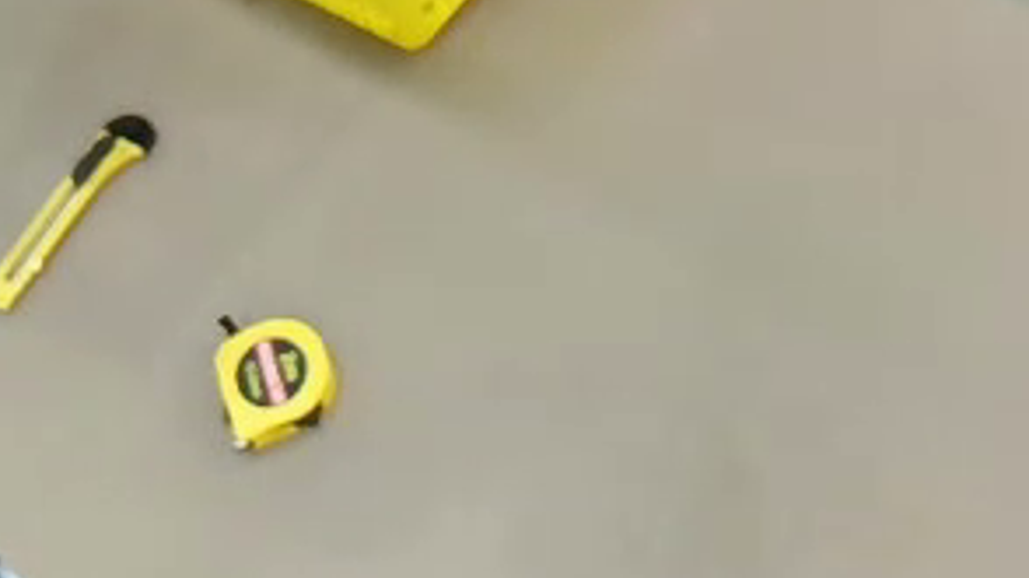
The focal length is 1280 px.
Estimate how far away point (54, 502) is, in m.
0.665
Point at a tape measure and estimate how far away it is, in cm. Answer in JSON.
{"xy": [274, 366], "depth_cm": 64.8}
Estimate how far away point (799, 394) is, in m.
0.605
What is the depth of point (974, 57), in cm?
66.1
